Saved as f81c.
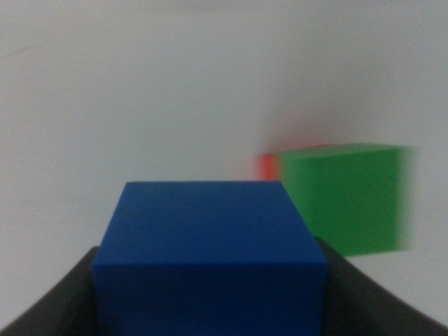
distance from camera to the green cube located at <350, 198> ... 21.0 centimetres
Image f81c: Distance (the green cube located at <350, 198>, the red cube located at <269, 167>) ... 8.2 centimetres
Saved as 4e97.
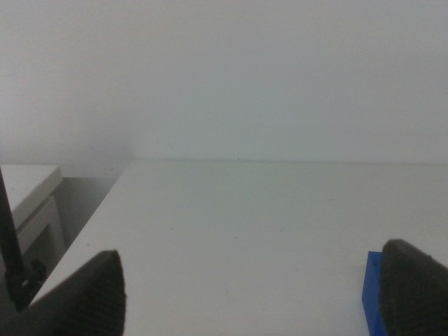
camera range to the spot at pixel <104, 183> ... 69.6 centimetres
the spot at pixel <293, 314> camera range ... 36.5 centimetres
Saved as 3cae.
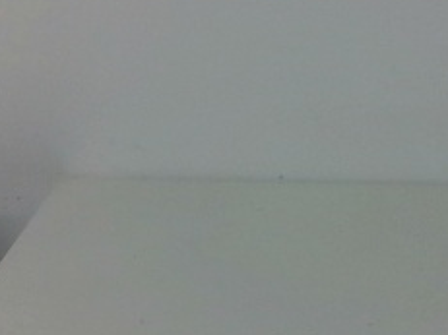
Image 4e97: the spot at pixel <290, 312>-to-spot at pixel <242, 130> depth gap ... 26.4 centimetres
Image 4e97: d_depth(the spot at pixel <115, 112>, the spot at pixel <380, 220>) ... 14.5 centimetres
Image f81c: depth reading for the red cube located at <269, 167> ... 28.4 centimetres
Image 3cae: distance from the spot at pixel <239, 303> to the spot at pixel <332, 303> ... 5.4 centimetres
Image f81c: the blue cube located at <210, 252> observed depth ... 10.9 centimetres
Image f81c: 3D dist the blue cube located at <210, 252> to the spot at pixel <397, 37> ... 26.2 centimetres
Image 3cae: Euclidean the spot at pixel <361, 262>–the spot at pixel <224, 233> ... 9.9 centimetres
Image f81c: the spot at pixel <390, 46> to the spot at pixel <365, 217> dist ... 15.4 centimetres
